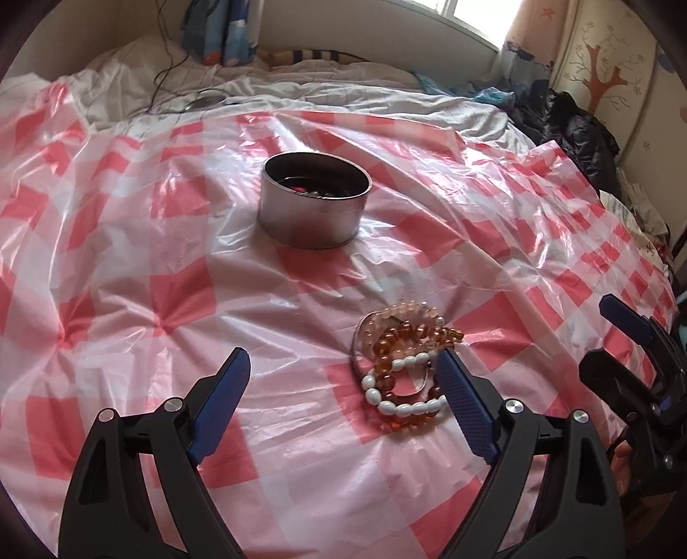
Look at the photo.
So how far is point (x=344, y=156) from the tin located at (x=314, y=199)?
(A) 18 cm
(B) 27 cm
A
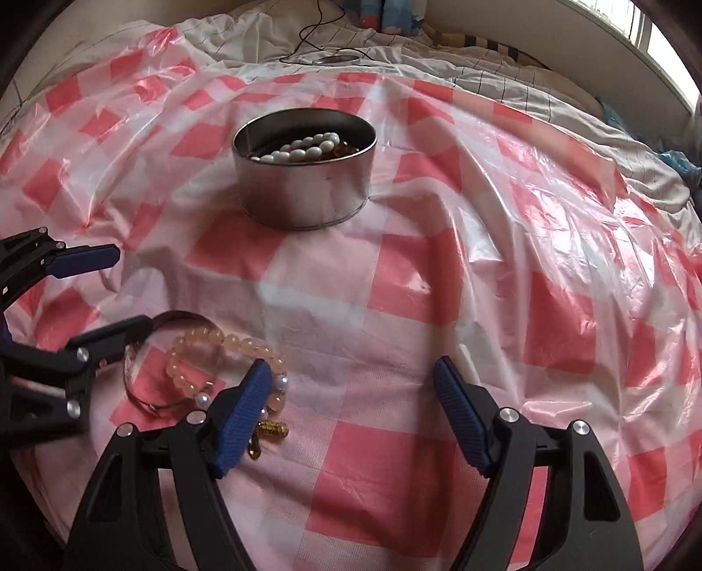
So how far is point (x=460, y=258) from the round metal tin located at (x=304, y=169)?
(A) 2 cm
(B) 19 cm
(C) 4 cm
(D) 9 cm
D
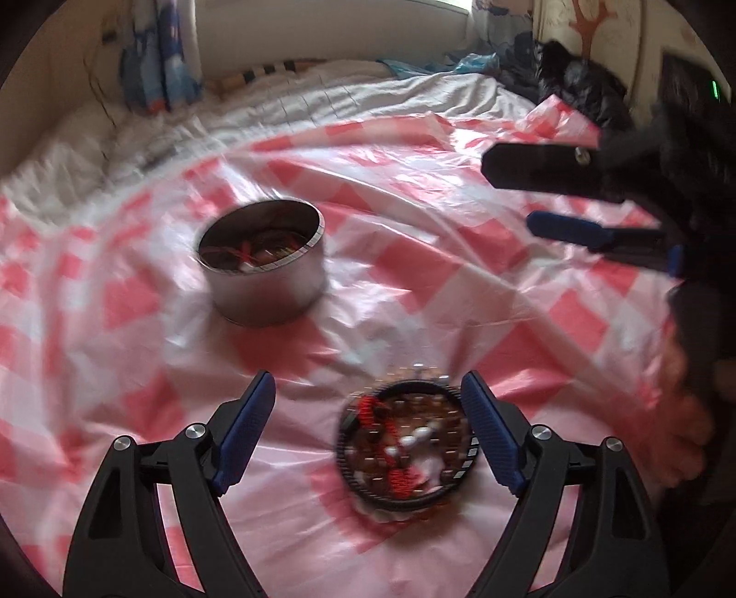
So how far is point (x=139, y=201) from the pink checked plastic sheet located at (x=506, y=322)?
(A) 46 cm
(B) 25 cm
A
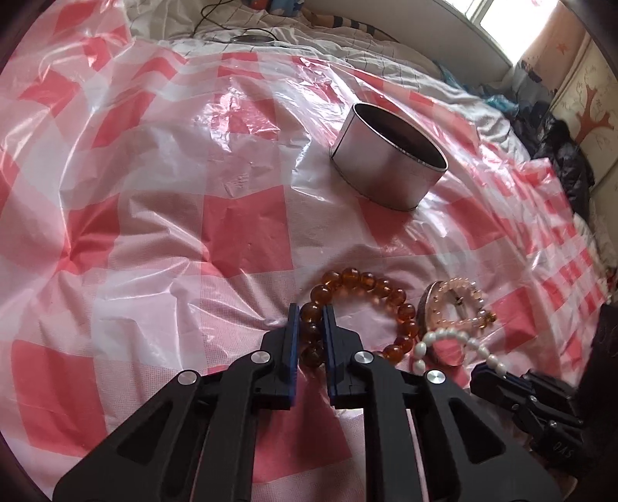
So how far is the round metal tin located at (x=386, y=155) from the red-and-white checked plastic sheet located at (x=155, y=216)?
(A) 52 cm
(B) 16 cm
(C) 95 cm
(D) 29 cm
B
